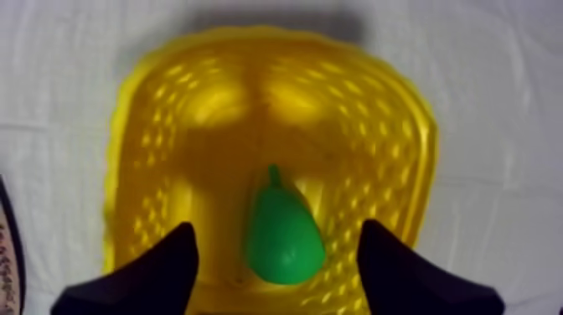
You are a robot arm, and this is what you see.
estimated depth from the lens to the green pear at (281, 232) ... 0.22m
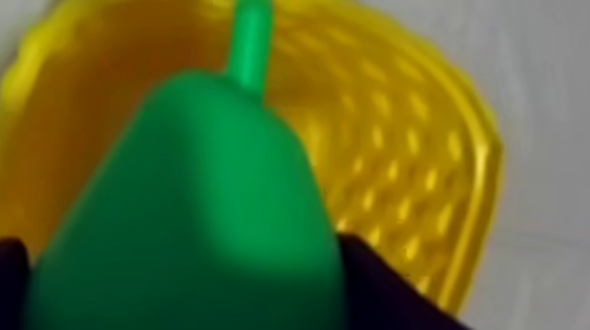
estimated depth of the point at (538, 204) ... 0.37m
